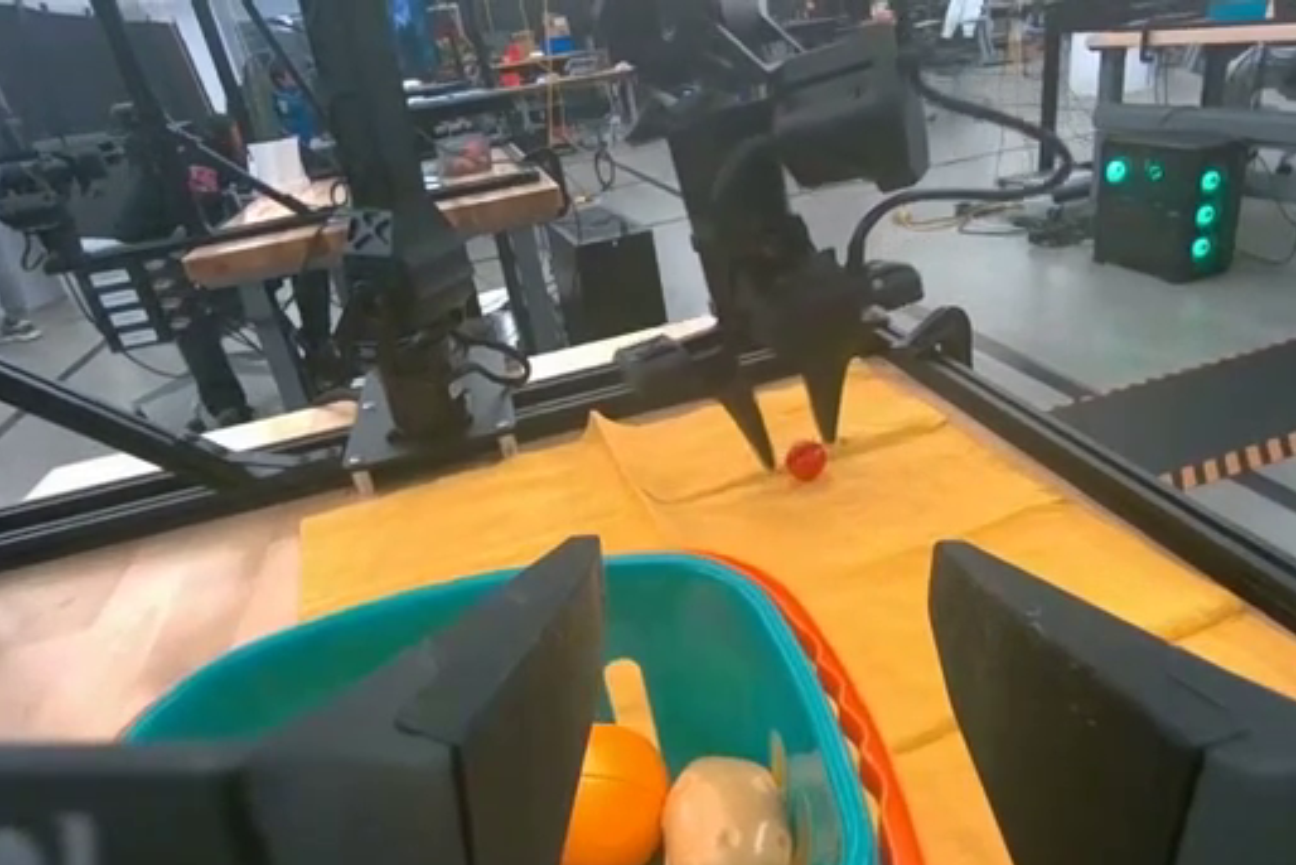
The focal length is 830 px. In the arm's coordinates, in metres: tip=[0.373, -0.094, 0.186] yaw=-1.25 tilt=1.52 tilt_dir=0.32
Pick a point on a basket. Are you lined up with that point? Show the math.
Basket: pixel (697, 629)
Spot straight below the gripper: below the picture
Gap right in the picture ~ -0.027 m
Gap up in the picture ~ 0.152 m
Picture right, in the arm's axes = (cos(yaw), sin(yaw)) = (cos(-1.25), sin(-1.25)) = (0.315, -0.949)
Picture up, in the arm's axes = (-sin(yaw), cos(yaw)) = (0.949, 0.315)
Move = gap right * picture right + gap up * picture up = -0.027 * (0.315, -0.949) + 0.152 * (0.949, 0.315) = (0.136, 0.074) m
Goal = tip + move = (0.373, -0.094) + (0.136, 0.074) = (0.509, -0.020) m
Distance to move = sqrt(0.136**2 + 0.074**2) = 0.155 m
Lined up (within 0.02 m)? 0.155 >= 0.02, so no
